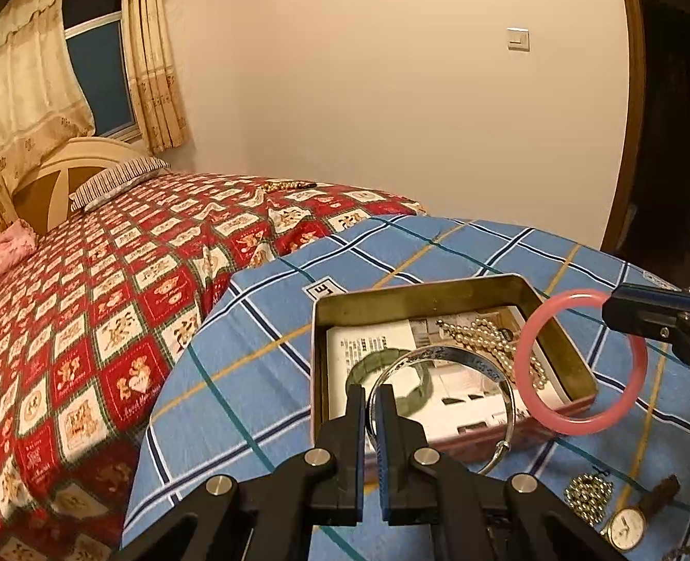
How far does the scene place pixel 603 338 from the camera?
0.768ft

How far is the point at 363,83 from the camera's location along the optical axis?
133.3 cm

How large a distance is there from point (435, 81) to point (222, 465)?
142.8cm

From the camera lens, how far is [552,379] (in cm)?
21.4

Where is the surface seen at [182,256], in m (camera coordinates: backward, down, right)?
(-0.476, -0.045, -0.269)

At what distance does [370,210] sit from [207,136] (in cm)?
205.5

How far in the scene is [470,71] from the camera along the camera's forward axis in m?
1.000

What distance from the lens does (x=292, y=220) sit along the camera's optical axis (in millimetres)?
530

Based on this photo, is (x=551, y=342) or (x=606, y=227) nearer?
(x=551, y=342)

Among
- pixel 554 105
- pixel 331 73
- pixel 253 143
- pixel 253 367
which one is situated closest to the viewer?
pixel 253 367

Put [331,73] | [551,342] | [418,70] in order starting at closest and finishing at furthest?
[551,342] → [418,70] → [331,73]

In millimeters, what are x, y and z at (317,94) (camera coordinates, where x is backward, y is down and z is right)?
(-1532, -1028, -163)

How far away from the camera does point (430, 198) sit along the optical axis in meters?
1.443

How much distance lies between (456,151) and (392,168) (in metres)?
0.356

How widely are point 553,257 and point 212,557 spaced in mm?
432

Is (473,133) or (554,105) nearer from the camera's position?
(554,105)

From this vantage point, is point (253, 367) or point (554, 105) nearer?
point (253, 367)

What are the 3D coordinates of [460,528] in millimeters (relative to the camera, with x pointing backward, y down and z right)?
(-46, 49, 23)

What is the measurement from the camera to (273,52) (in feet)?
5.072

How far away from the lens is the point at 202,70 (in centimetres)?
176.8

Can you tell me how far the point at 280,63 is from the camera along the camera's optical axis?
156.3cm

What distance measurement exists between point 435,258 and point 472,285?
102mm

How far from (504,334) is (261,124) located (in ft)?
7.073
